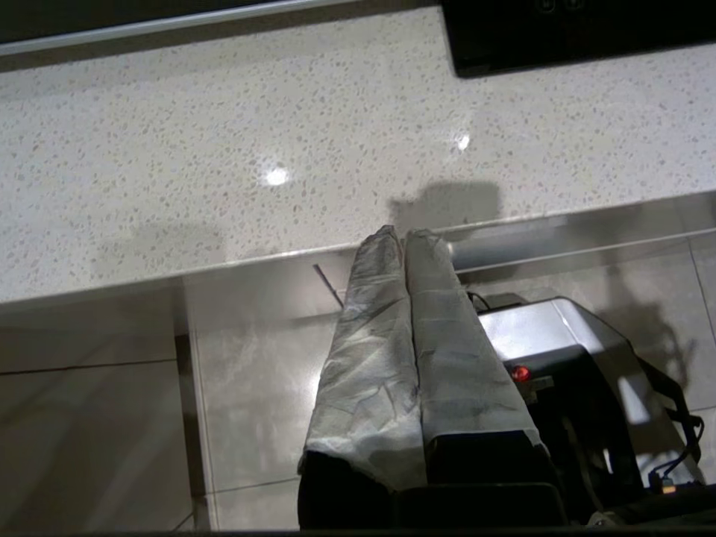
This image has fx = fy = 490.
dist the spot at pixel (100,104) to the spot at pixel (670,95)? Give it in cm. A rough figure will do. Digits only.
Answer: 39
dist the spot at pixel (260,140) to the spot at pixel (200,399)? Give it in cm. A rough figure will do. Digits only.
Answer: 93
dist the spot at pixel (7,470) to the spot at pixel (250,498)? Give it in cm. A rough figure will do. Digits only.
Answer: 69
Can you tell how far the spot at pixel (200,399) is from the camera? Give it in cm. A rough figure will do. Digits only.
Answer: 112
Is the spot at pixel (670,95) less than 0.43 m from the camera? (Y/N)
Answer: Y
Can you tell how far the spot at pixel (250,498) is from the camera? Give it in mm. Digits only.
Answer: 1101
